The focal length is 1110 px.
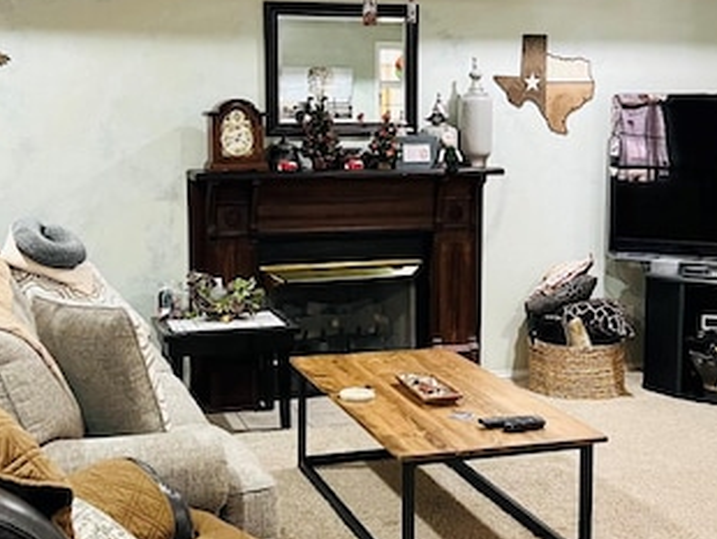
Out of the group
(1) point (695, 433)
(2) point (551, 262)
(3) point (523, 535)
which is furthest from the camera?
(2) point (551, 262)

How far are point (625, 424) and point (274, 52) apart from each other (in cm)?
249

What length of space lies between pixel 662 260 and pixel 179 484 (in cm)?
371

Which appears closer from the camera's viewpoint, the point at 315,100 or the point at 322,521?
the point at 322,521

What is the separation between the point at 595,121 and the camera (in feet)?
20.2

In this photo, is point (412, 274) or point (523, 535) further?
point (412, 274)

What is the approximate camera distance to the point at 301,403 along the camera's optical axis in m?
4.50

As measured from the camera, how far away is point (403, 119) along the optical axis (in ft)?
19.0

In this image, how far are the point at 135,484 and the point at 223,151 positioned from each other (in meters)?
2.98

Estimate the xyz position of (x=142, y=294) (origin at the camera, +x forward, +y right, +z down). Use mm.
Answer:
(5563, -1085, 126)

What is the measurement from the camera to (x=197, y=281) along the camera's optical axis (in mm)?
5255

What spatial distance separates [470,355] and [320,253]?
945 millimetres

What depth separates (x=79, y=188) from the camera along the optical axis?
17.7ft

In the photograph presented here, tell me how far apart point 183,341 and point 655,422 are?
226cm

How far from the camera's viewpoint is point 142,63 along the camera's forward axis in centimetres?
539

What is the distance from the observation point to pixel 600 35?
239 inches

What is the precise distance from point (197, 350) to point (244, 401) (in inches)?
23.0

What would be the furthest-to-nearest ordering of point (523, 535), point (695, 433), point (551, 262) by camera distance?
point (551, 262) → point (695, 433) → point (523, 535)

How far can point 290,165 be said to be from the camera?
5472 millimetres

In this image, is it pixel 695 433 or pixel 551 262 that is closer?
pixel 695 433

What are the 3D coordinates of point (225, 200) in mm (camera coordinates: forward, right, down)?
(5416, -652, -341)

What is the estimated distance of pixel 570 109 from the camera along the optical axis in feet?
20.0

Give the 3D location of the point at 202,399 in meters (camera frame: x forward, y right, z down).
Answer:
(5.43, -0.76, 0.63)
